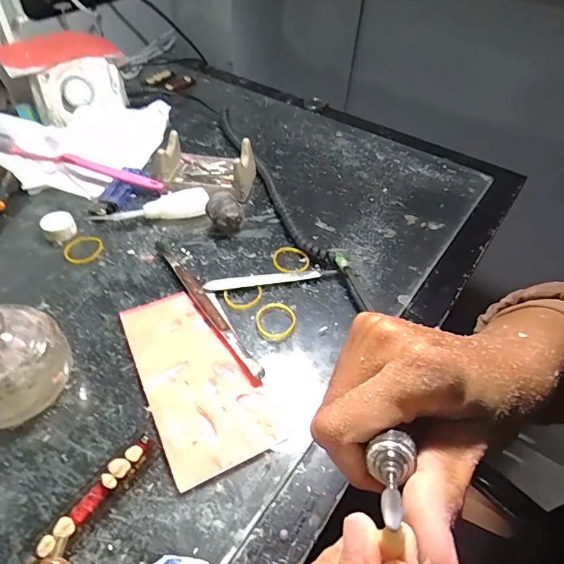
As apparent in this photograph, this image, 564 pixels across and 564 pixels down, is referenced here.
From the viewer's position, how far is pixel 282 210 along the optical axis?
0.41 meters

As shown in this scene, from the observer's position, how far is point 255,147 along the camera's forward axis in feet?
1.68

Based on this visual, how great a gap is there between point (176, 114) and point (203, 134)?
0.210ft

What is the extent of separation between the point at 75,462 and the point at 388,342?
8.30 inches

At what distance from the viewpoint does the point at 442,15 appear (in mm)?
660

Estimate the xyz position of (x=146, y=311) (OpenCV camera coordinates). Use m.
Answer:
(-0.109, 0.023, 0.328)

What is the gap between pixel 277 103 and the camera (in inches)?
23.69

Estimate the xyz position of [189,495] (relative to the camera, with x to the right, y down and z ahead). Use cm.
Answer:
(-5.5, 12.7, 24.3)

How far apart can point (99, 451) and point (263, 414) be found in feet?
0.35

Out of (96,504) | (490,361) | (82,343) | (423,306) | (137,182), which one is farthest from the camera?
(137,182)

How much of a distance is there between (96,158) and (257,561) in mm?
443

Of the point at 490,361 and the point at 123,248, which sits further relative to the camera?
the point at 123,248

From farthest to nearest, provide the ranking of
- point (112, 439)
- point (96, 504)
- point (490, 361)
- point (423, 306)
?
point (423, 306) → point (112, 439) → point (96, 504) → point (490, 361)

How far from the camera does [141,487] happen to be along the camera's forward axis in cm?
24.6

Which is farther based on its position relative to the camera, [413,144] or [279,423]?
[413,144]

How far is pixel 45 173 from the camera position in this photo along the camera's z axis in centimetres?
43.1

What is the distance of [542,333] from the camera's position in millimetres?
239

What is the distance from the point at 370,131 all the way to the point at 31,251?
42.9 centimetres

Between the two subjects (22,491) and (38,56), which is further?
(38,56)

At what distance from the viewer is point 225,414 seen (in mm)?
274

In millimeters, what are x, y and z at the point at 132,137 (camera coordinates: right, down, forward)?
(-180, -174, 487)

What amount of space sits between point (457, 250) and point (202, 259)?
0.803 feet

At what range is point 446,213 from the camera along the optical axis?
437mm
